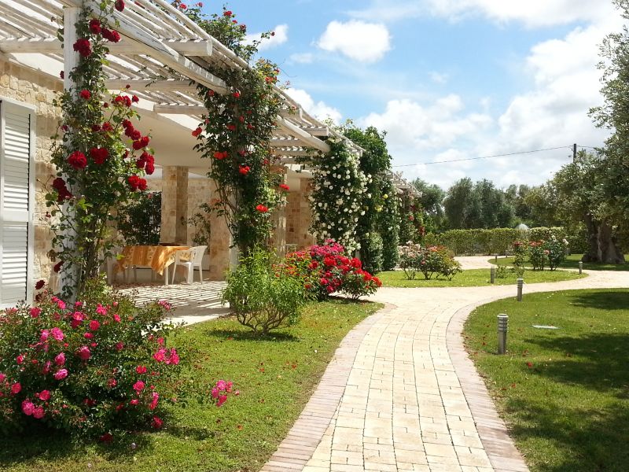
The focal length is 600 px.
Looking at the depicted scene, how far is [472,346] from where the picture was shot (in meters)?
7.54

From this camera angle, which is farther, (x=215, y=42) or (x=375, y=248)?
(x=375, y=248)

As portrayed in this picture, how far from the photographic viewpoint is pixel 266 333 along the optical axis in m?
7.33

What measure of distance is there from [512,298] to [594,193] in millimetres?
2707

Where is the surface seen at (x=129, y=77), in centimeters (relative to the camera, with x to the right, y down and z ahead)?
(-259, -221, 838)

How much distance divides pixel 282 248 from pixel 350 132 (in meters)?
3.76

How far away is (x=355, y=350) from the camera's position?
22.8 ft

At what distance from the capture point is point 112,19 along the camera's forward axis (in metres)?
5.39

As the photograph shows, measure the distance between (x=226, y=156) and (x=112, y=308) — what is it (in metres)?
4.80

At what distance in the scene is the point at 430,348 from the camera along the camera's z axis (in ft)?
23.9

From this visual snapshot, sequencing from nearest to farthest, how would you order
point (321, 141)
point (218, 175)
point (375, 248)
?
point (218, 175) < point (321, 141) < point (375, 248)

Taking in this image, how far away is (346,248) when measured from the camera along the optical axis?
14.1 metres

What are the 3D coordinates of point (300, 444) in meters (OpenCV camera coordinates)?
(-0.09, 1.35, 3.90)

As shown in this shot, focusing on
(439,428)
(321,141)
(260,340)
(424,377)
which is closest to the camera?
(439,428)

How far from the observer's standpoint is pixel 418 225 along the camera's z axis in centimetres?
2616

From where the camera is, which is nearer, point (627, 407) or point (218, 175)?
point (627, 407)

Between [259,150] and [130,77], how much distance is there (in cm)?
206

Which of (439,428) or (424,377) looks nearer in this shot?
(439,428)

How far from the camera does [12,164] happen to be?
6.82 meters

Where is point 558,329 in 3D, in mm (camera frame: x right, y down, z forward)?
(3647, 1392, 8969)

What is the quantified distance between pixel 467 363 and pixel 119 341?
13.4 ft

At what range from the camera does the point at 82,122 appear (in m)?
4.54

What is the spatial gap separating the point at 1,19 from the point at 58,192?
296cm
